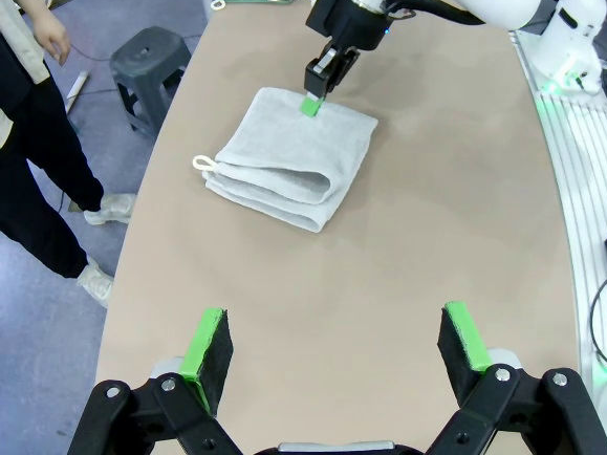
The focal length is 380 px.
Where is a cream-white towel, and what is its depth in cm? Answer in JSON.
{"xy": [287, 166], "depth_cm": 47.2}
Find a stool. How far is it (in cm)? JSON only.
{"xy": [148, 66], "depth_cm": 122.4}
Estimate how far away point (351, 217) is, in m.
0.469
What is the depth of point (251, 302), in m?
0.417
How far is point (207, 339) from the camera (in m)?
0.112
